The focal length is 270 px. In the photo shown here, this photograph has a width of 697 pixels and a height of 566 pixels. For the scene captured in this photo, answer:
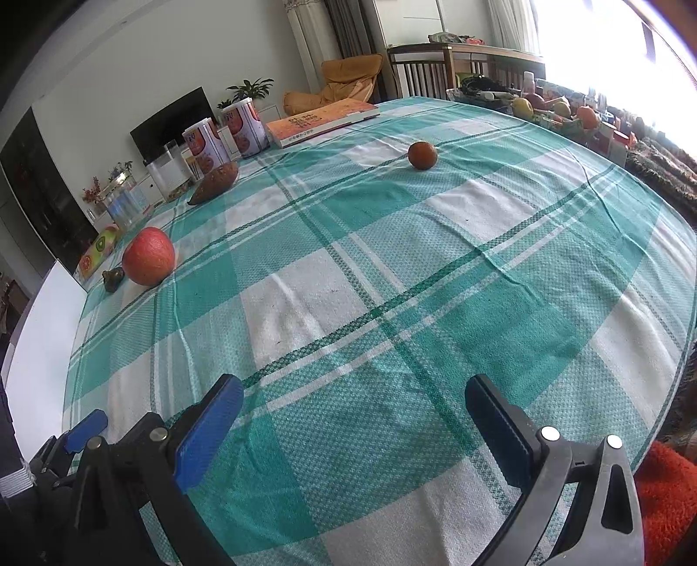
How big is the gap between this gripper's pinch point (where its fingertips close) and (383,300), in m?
0.052

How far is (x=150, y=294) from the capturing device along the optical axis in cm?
23.4

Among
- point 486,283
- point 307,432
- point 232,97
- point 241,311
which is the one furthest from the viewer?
point 232,97

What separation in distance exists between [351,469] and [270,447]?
0.044m

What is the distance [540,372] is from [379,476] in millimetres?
94

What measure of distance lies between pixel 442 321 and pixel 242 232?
8.51 inches

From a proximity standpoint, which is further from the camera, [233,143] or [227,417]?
[233,143]

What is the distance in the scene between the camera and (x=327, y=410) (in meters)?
0.126

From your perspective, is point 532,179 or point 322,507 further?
point 532,179

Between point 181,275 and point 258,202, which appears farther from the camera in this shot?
point 258,202

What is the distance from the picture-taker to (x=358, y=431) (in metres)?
0.116

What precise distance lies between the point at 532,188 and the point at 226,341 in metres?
0.298

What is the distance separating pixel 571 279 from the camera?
0.136 meters

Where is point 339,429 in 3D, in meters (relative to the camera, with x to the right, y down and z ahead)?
(-0.007, 0.063, 0.119)

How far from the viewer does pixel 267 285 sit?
0.194m

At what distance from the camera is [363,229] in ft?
0.691

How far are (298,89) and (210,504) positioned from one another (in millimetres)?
3108

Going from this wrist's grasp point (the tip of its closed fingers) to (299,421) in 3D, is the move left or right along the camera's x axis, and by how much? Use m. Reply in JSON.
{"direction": "left", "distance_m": 0.028}

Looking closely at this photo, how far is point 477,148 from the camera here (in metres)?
0.273

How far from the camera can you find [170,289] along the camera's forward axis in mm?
227

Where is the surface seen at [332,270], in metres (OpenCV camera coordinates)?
(-0.014, -0.021, 0.188)

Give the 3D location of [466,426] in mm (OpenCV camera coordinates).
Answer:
(52, 58, 105)

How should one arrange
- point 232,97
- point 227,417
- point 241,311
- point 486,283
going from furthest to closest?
point 232,97 > point 241,311 > point 486,283 > point 227,417

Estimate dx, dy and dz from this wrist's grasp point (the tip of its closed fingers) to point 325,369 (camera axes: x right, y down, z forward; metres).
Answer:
(-0.016, 0.001, 0.012)

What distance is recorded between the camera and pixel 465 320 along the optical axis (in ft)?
0.458

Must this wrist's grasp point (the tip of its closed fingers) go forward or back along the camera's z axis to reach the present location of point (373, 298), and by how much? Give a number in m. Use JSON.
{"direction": "forward", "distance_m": 0.036}

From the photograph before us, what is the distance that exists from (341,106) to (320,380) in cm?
56.3
